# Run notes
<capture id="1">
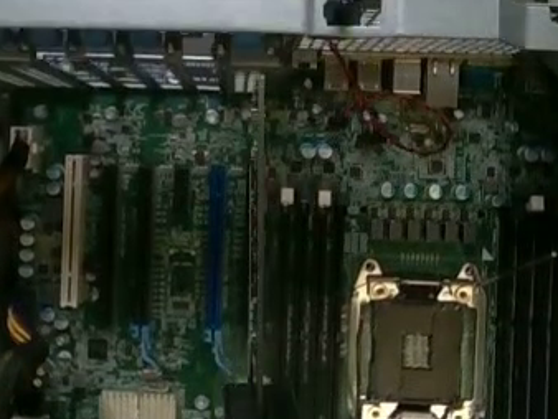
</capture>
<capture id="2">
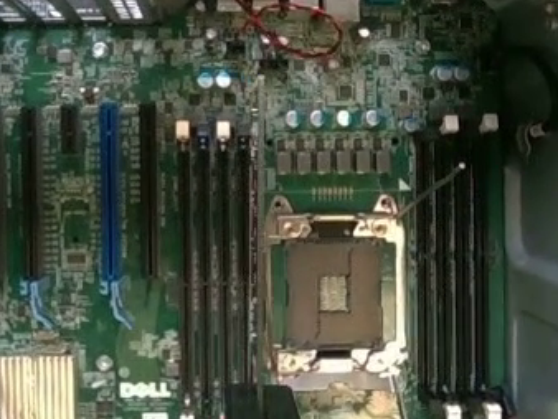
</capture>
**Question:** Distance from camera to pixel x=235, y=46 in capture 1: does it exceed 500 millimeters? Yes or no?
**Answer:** No

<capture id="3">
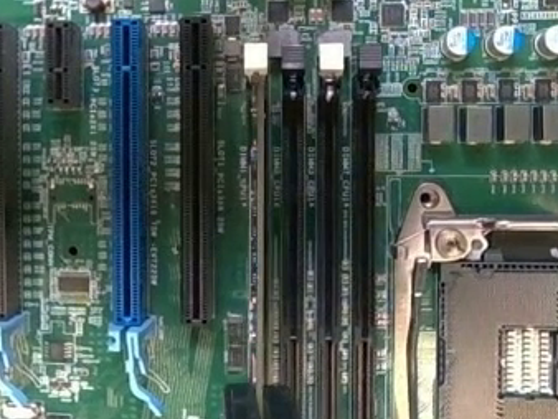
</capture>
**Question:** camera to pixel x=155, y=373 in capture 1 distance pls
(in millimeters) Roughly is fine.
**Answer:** 380 millimeters

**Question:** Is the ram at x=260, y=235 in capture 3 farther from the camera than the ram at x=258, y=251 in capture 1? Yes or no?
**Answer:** No

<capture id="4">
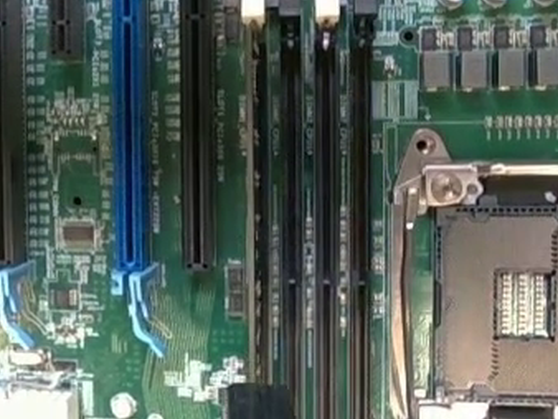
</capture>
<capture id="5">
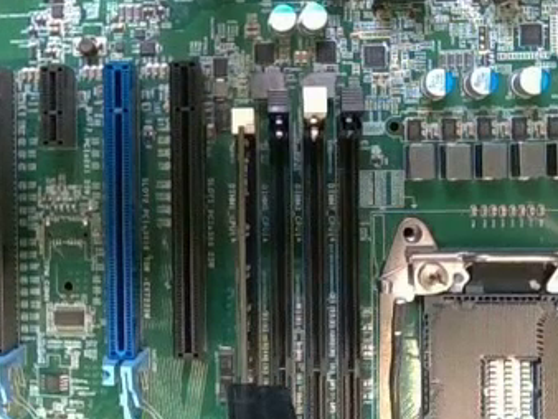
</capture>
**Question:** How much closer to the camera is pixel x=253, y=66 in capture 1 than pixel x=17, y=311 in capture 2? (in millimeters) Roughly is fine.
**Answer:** 68 millimeters

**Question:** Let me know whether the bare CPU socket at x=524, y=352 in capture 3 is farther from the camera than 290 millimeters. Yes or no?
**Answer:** No

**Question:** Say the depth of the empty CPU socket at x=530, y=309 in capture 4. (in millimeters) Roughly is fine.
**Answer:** 203 millimeters

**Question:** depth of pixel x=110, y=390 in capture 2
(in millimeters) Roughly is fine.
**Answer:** 345 millimeters

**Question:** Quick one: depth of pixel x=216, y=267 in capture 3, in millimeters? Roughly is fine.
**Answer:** 199 millimeters

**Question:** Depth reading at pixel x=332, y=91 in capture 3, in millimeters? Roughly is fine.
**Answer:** 185 millimeters

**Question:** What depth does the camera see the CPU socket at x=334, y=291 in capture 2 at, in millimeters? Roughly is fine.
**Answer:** 354 millimeters

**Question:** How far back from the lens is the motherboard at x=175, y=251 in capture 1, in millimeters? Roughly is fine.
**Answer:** 377 millimeters

